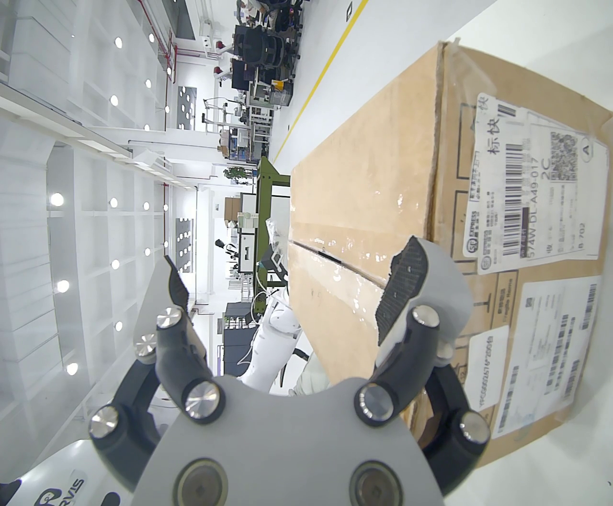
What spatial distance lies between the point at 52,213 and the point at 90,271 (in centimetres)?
125.7

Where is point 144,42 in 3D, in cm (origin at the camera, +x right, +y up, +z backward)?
(-354.6, 475.5, -494.3)

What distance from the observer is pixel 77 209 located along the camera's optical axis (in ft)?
13.254

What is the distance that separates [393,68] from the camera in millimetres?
1280

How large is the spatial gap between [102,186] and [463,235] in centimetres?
624.2

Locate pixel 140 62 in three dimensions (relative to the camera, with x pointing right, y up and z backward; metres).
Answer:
(-3.612, 4.249, -4.956)

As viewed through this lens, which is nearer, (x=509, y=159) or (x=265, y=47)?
(x=509, y=159)

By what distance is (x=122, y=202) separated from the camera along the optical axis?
528.6cm

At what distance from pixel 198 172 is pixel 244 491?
7146 mm

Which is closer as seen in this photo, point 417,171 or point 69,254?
point 417,171

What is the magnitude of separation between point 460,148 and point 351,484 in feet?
0.388

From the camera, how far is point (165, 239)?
6.774 metres

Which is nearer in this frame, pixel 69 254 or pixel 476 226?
pixel 476 226

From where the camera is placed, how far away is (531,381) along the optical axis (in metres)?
0.125

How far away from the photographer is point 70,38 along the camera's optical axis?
314.5cm

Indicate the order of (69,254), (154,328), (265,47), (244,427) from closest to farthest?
(244,427) < (154,328) < (265,47) < (69,254)

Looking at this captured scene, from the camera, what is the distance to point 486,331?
0.113m

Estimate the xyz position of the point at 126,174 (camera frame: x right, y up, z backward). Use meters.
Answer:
(-4.107, 1.702, -5.367)

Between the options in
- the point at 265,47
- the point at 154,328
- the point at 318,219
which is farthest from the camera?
the point at 265,47

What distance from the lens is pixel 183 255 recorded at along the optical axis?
21.839 ft

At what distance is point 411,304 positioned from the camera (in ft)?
0.244

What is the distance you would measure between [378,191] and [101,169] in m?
6.214

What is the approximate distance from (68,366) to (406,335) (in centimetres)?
618.6
